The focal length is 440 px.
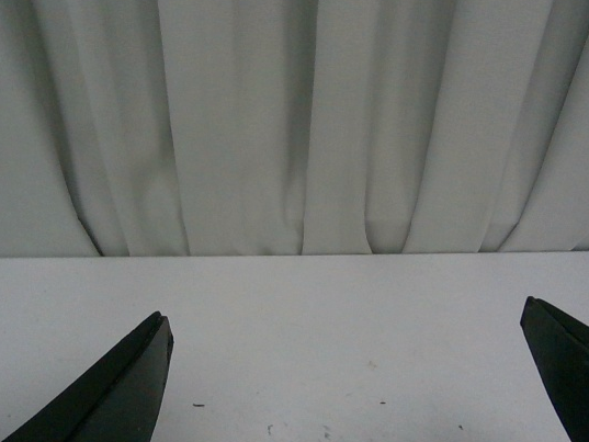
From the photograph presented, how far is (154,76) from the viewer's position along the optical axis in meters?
0.425

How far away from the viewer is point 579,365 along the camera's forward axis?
0.078 meters

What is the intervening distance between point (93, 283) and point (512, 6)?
1.714 feet

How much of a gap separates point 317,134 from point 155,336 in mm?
369

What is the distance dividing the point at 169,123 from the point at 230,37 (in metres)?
0.120

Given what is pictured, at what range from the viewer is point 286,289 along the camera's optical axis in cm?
51.1

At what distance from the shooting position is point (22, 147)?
17.87 inches

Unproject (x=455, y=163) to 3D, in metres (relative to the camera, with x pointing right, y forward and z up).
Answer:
(0.172, 0.465, 0.061)

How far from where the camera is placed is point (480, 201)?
0.498 m

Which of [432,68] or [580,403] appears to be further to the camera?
[432,68]

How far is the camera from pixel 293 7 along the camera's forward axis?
1.276 ft

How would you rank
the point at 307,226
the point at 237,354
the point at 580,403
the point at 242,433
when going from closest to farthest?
the point at 580,403 < the point at 242,433 < the point at 237,354 < the point at 307,226

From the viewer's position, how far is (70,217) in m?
0.520

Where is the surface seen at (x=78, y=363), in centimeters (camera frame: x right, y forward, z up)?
(-20.8, 41.8, -13.7)

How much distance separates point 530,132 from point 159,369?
1.579 ft

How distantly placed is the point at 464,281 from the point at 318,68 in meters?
0.303

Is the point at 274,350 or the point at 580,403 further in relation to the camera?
the point at 274,350

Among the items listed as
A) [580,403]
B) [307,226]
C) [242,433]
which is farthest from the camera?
[307,226]

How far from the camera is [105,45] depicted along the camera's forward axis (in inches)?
15.46

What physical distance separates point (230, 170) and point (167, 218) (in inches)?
4.52

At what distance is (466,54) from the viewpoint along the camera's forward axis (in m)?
0.397

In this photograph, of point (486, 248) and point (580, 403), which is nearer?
point (580, 403)

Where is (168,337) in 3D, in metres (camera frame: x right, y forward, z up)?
(-0.030, 0.105, -0.028)
